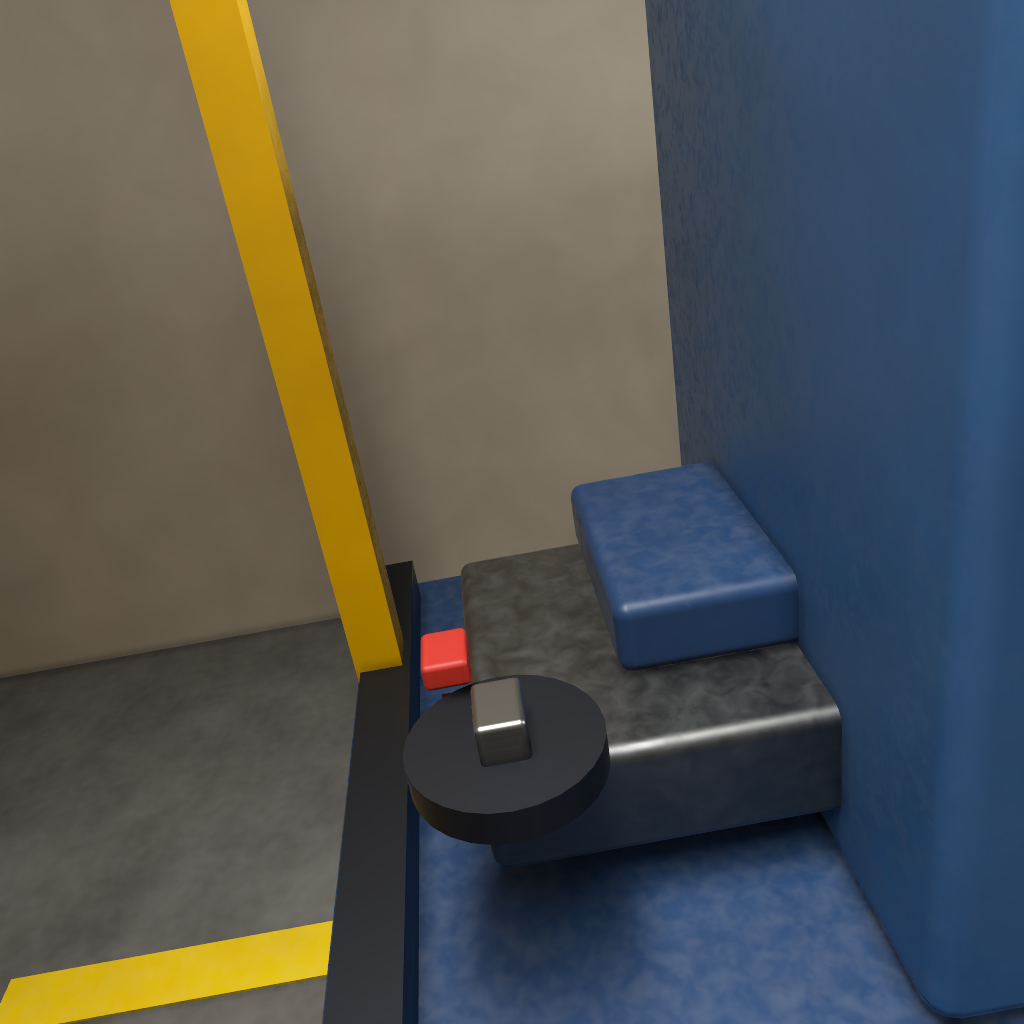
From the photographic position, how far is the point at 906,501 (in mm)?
1197

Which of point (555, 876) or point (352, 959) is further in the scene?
point (555, 876)

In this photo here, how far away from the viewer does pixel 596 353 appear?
319.5 centimetres

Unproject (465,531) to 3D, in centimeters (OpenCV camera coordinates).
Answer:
(-17.5, 7.3, 344.6)

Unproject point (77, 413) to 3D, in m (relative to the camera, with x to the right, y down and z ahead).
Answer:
(-1.482, -0.336, 3.126)

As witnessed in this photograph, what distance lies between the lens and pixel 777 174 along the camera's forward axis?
1.449 m

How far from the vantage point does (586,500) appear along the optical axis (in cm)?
213.5

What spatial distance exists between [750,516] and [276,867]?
5.104 ft

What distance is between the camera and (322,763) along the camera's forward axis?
279.8 centimetres

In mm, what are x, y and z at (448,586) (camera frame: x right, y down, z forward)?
(-204, 239, 2941)

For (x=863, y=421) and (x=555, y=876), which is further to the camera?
(x=555, y=876)

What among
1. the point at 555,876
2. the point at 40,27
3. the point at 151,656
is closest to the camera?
the point at 555,876

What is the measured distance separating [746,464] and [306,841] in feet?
5.161

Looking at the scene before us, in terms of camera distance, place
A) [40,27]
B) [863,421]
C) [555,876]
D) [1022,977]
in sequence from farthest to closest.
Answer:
[40,27]
[555,876]
[1022,977]
[863,421]

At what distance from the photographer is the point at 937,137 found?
97.0 centimetres

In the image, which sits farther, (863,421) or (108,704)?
(108,704)

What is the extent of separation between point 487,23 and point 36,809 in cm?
274.4

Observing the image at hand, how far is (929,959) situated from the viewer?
1.408 meters

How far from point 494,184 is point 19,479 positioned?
193.1 centimetres

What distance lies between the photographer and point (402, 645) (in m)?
2.421

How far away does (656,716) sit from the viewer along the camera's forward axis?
5.448 ft

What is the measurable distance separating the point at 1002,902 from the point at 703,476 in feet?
3.560

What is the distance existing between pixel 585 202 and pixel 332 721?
1875mm
